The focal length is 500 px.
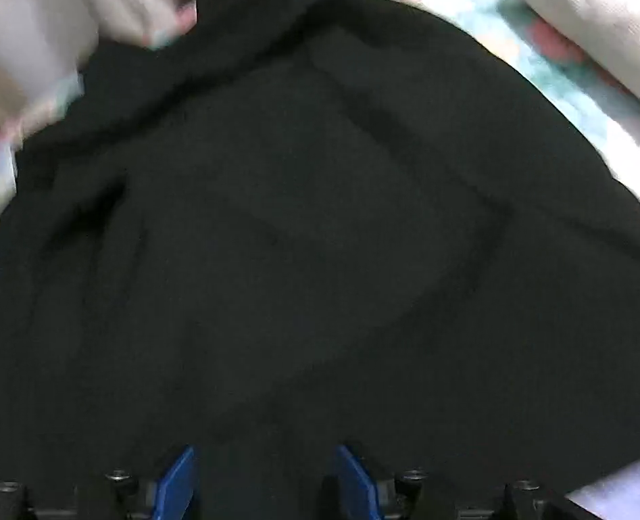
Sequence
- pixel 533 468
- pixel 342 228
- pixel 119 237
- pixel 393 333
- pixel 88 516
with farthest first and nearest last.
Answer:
1. pixel 119 237
2. pixel 342 228
3. pixel 393 333
4. pixel 533 468
5. pixel 88 516

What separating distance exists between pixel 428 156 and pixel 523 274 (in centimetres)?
9.6

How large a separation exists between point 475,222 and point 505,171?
3.5cm

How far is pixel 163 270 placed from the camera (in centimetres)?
29.4

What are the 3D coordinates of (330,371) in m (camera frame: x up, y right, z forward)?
(-0.047, 0.005, 0.210)

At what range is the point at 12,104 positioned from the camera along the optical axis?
136.7 centimetres

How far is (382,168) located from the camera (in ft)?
0.93

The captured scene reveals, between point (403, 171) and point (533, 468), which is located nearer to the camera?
point (533, 468)

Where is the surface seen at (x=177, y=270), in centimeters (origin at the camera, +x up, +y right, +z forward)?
(-0.5, -8.3, 29.0)

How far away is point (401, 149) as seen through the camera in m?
0.29

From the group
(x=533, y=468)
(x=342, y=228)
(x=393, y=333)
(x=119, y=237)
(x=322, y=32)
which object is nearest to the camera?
(x=533, y=468)

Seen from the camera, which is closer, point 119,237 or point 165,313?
point 165,313

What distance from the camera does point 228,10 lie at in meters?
0.52

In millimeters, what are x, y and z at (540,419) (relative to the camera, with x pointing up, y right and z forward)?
(-55, 82, 166)

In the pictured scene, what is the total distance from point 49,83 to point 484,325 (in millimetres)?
1754

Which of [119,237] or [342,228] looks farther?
[119,237]

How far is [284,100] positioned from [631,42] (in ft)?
0.84

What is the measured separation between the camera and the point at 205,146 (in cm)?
38.8

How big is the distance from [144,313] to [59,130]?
0.34 m

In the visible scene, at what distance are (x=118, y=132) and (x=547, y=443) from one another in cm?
46.3

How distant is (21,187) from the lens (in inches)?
19.80

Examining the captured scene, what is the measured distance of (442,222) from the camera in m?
0.24

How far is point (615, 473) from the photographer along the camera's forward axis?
14.3 centimetres
